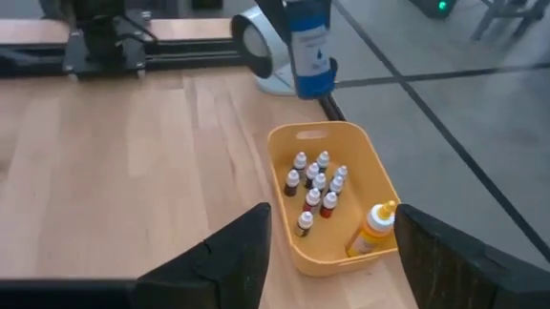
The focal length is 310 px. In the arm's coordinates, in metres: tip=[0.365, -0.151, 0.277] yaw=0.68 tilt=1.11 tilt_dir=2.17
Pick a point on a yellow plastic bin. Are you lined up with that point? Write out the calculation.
Yellow plastic bin: at (368, 172)
Where the gripper would land if lowered vertically: below the picture
Offset right in the picture ≈ 0.113 m
Offset up in the picture ≈ 0.232 m
Picture right, in the arm's axes = (cos(yaw), sin(yaw)) = (cos(0.68), sin(0.68)) = (0.778, 0.629)
Picture up, in the arm's axes = (-sin(yaw), cos(yaw)) = (-0.629, 0.778)
Move = offset right × picture right + offset up × picture up = 0.113 × (0.778, 0.629) + 0.232 × (-0.629, 0.778) = (-0.058, 0.252) m
New position = tip + move = (0.365, -0.151) + (-0.058, 0.252) = (0.307, 0.101) m
Length of the move = √((-0.058)² + 0.252²) = 0.259 m
Lined up (within 0.02 m)? 0.259 ≥ 0.02, so no
